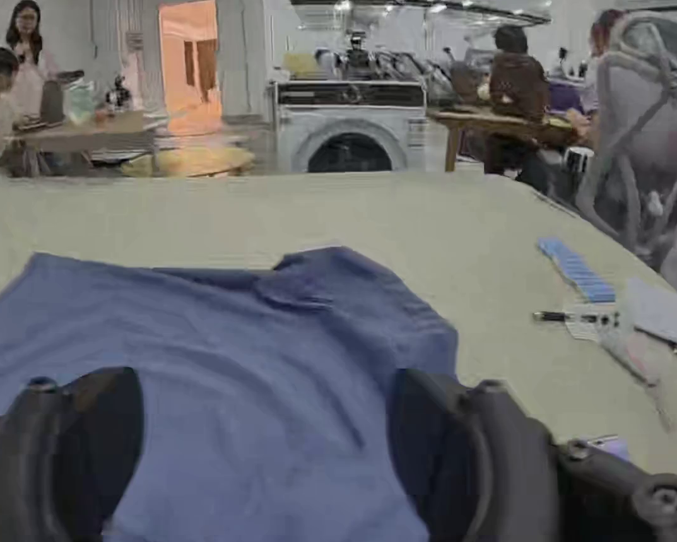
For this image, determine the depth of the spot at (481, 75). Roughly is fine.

Approximately 148 cm.

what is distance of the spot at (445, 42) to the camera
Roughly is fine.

Approximately 634 cm.

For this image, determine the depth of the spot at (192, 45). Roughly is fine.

Approximately 496 cm.

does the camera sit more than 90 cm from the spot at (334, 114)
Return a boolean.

True

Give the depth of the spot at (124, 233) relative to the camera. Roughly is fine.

Approximately 64 cm.

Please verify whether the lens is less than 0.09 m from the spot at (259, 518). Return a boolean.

False

